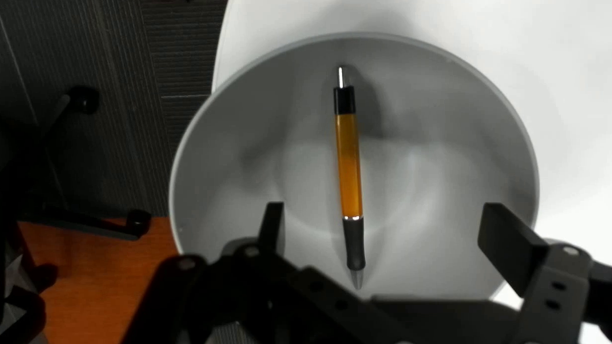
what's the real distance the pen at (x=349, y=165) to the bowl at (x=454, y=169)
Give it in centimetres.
6.3 centimetres
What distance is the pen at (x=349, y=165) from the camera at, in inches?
7.9 inches
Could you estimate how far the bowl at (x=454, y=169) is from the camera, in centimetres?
21.0 centimetres
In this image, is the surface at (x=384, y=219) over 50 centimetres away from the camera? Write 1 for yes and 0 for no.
0
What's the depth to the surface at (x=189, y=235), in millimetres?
181 millimetres
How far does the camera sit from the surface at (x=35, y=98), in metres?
0.982 metres
